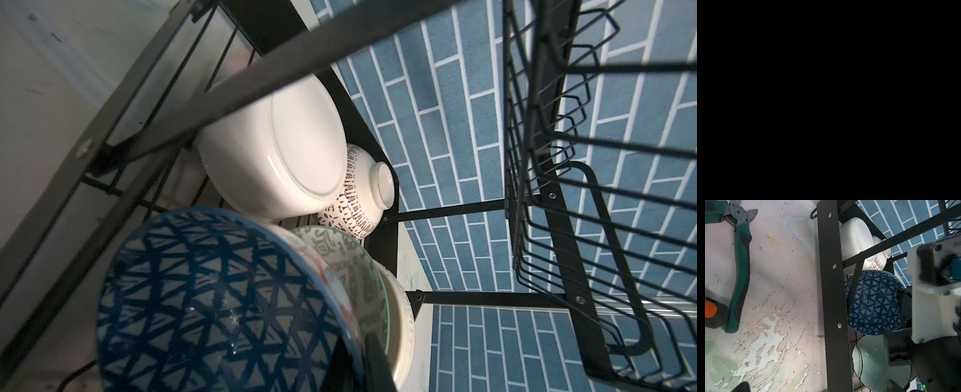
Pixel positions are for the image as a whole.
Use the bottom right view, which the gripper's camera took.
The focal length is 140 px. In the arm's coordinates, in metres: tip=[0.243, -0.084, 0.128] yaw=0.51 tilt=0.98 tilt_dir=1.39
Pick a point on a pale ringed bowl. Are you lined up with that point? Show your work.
Pale ringed bowl: at (873, 364)
Where the gripper would land, going straight down: (750, 366)
Offset right in the picture ≈ 0.256 m
Offset up in the picture ≈ -0.021 m
Picture right, in the arm's axes = (cos(yaw), sin(yaw)) = (cos(0.51), sin(0.51)) = (0.873, 0.488)
Picture up, in the arm's axes = (-sin(yaw), cos(yaw)) = (-0.488, 0.873)
Move = offset right × picture right + offset up × picture up = 0.256 × (0.873, 0.488) + (-0.021) × (-0.488, 0.873) = (0.234, 0.107) m
Goal = tip + move = (0.243, -0.084) + (0.234, 0.107) = (0.477, 0.023) m
Distance to move = √(0.234² + 0.107²) = 0.257 m
Lined up (within 0.02 m)? 0.257 ≥ 0.02, so no
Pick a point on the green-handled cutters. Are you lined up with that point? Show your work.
Green-handled cutters: at (738, 259)
Where the gripper would land, going straight down: (750, 366)
Offset right in the picture ≈ -0.034 m
Offset up in the picture ≈ 0.123 m
Picture right, in the arm's axes = (cos(yaw), sin(yaw)) = (cos(0.51), sin(0.51)) = (0.873, 0.488)
Picture up, in the arm's axes = (-sin(yaw), cos(yaw)) = (-0.488, 0.873)
Move = offset right × picture right + offset up × picture up = -0.034 × (0.873, 0.488) + 0.123 × (-0.488, 0.873) = (-0.090, 0.091) m
Goal = tip + move = (0.243, -0.084) + (-0.090, 0.091) = (0.153, 0.007) m
Distance to move = √((-0.090)² + 0.091²) = 0.128 m
Lined up (within 0.02 m)? 0.128 ≥ 0.02, so no
